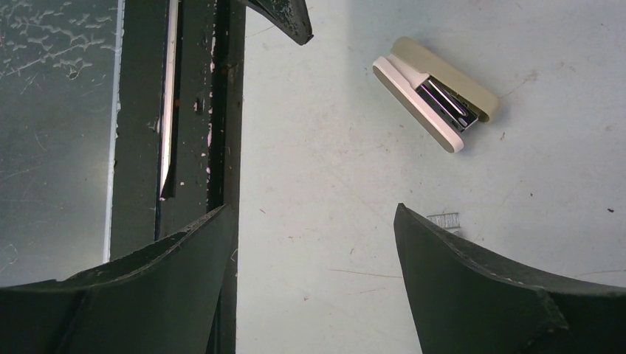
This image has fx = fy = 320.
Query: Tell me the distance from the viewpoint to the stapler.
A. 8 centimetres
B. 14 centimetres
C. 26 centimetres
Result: C.
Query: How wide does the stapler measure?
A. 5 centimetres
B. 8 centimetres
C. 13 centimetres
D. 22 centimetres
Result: A.
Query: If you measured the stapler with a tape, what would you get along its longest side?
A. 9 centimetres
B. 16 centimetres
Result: A.
